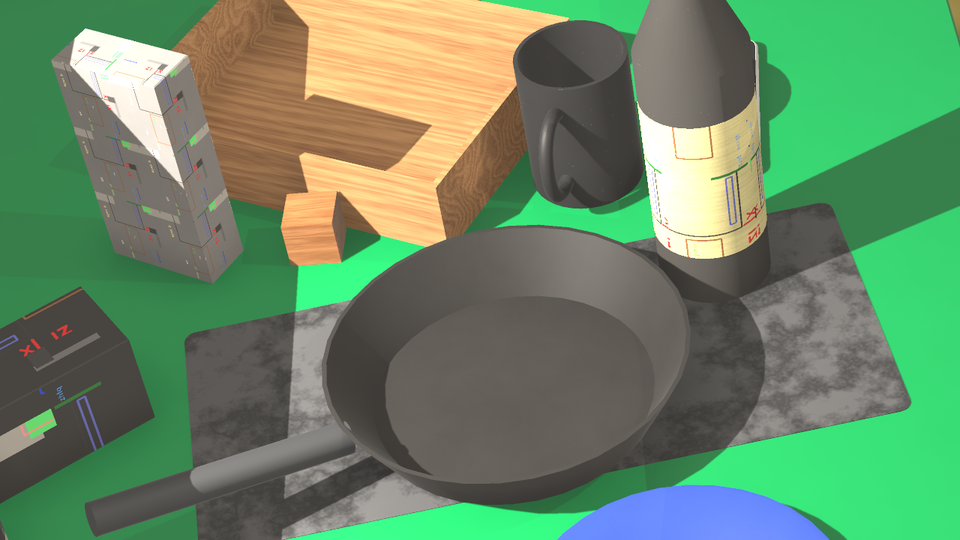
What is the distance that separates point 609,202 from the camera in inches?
66.62

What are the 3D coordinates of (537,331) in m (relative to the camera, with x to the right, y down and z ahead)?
(0.039, 0.042, 1.597)

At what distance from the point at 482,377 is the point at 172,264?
10.57 inches

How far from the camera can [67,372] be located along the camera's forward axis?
1.534 metres

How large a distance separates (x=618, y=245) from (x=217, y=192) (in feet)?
0.952

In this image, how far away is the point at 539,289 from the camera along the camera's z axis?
5.324 feet

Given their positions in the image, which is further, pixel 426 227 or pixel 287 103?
pixel 287 103

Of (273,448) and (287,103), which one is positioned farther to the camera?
(287,103)

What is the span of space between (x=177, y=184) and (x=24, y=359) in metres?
0.170

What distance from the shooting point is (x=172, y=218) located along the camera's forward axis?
166.4 centimetres

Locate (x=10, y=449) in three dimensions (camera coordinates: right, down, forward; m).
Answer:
(-0.304, 0.116, 1.538)

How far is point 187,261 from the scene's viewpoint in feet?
5.540

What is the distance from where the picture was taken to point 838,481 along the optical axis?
4.799 feet

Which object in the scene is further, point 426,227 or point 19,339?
point 426,227

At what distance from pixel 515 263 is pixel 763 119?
0.791 feet

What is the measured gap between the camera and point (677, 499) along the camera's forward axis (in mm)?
1452

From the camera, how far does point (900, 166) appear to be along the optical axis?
167.6 centimetres
